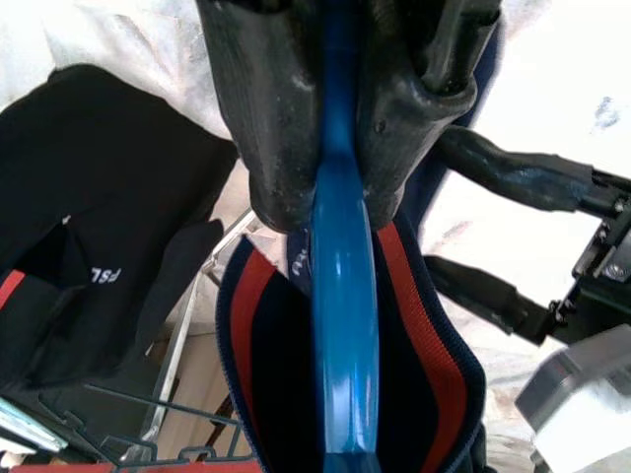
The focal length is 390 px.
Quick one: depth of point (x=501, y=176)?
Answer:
16.1 cm
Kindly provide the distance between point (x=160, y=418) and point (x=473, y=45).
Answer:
83.2 cm
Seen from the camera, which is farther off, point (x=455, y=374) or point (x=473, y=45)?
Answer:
point (x=455, y=374)
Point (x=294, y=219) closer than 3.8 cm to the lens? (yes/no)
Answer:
no
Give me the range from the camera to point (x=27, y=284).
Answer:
45.9 cm
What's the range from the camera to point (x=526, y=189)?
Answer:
15.9 cm
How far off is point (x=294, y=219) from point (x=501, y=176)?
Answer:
11.4 cm
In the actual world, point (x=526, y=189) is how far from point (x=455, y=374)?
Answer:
9.6 cm
